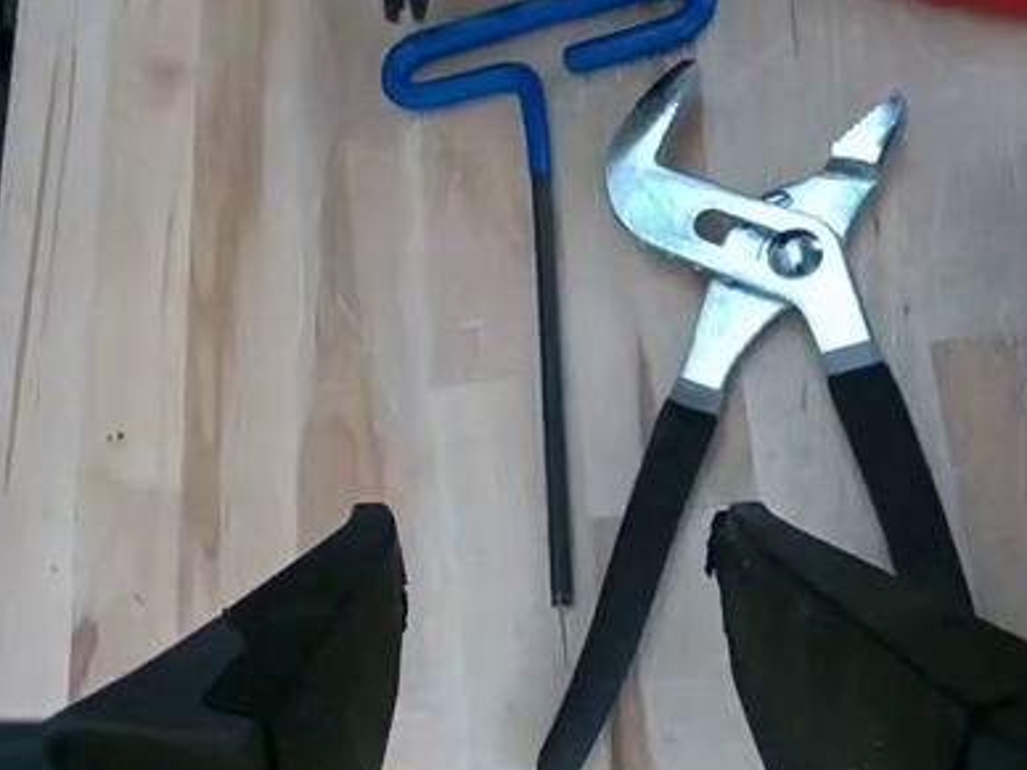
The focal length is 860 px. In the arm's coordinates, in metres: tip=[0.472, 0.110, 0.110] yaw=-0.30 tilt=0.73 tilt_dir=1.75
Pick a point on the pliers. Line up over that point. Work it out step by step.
Pliers: pixel (755, 310)
Spot straight below the gripper: (706, 582)
Error right in the image ≈ 0.018 m
Error up in the image ≈ 0.067 m
Image right, in the arm's axes = (cos(yaw), sin(yaw)) = (cos(-0.30), sin(-0.30)) = (0.955, -0.296)
Image up, in the arm's axes = (-sin(yaw), cos(yaw)) = (0.296, 0.955)
Move = error right × image right + error up × image up = 0.018 × (0.955, -0.296) + 0.067 × (0.296, 0.955) = (0.037, 0.059) m
New position = tip + move = (0.472, 0.110) + (0.037, 0.059) = (0.509, 0.169) m
Length of the move = √(0.037² + 0.059²) = 0.070 m
Lined up before moving (within 0.02 m)? 0.070 ≥ 0.02, so no
